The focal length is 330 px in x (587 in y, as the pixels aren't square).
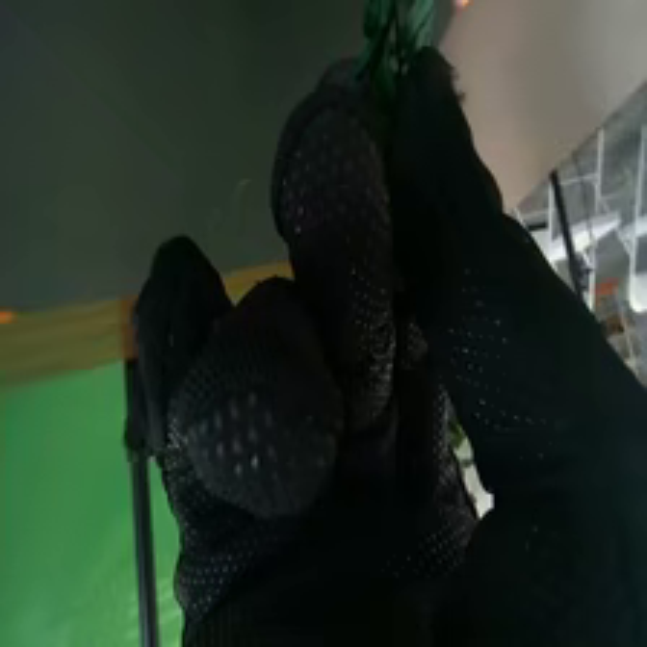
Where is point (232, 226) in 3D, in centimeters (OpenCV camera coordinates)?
(-7.9, -4.5, 27.4)

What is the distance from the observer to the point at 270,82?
0.615ft

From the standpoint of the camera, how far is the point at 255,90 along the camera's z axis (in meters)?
0.189

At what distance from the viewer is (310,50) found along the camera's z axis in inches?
7.12

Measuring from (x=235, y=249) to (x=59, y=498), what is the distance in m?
1.125

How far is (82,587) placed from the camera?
1.022 m

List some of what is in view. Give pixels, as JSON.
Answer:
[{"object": "glossy dark-green leafy sprig", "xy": [417, 24]}]

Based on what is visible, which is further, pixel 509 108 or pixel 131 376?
pixel 131 376

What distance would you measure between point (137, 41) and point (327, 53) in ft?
0.316

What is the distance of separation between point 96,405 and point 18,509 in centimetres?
25.7

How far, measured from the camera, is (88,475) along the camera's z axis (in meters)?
1.066

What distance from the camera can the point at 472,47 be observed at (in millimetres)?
203

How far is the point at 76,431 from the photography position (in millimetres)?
1073

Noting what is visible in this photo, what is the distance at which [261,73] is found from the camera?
18.2 cm

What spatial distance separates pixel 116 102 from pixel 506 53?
0.237 meters

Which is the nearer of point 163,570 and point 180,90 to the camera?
point 180,90

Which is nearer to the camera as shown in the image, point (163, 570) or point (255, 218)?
point (255, 218)

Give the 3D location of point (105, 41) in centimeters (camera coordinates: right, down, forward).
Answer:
(-10.2, -7.3, 15.0)
